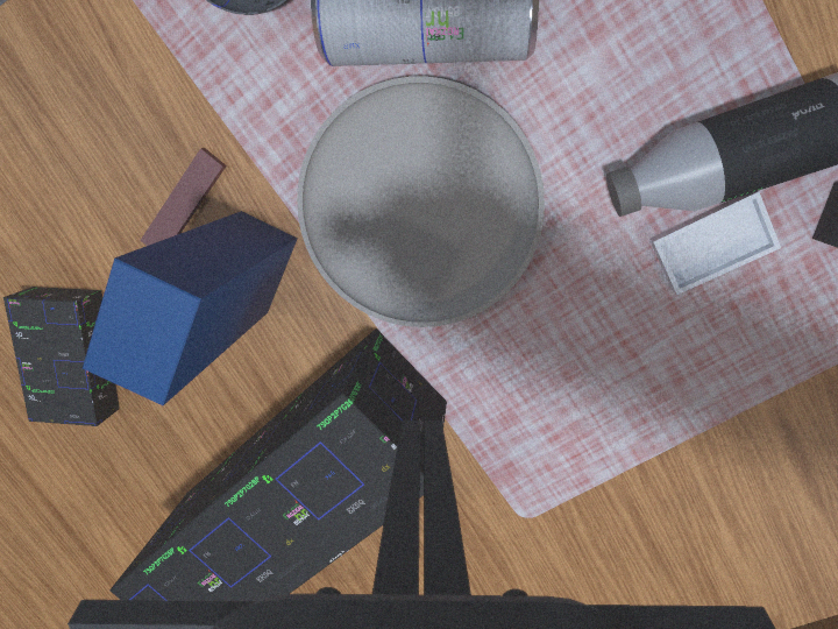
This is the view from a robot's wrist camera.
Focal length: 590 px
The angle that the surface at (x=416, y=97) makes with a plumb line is 67 deg.
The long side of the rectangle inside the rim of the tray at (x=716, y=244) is 2.6 in.
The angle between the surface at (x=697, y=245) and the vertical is 90 deg.
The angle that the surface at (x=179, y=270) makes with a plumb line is 0 deg.
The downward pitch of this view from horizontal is 71 deg.
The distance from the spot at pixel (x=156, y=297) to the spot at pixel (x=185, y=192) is 6.7 in.
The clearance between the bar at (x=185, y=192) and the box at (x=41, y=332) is 2.4 in.
